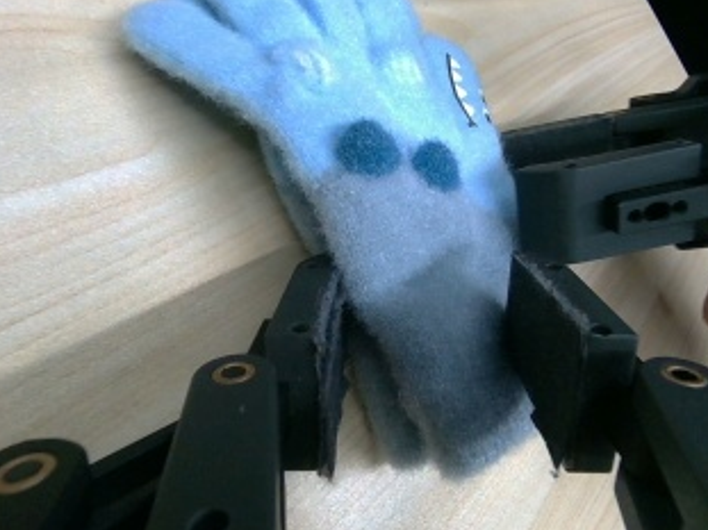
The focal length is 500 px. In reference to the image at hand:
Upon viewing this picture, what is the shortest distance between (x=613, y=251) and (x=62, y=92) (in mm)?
120

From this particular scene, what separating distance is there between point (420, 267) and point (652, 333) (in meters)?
0.15

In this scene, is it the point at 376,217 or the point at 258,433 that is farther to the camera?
the point at 376,217

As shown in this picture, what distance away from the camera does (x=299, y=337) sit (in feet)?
0.22

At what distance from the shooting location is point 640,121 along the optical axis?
0.14m

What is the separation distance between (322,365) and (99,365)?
42mm

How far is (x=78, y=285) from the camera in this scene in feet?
0.29

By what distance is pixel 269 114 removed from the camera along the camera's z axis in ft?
0.27

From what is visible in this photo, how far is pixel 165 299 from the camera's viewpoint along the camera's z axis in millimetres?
94

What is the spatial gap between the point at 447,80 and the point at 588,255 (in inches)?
2.14

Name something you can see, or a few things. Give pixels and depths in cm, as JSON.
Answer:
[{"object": "greyish cuff", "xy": [438, 353], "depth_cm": 8.4}]

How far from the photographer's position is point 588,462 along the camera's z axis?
68mm

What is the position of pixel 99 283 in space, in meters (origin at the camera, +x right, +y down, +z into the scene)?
(-0.045, 0.003, 0.089)

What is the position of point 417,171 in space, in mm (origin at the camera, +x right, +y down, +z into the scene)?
(12, -17, 90)

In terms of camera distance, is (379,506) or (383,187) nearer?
(383,187)

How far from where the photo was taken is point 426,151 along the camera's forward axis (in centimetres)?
9.3

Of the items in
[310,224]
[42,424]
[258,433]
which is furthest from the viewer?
[310,224]

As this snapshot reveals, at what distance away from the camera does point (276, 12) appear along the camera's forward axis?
0.314 feet
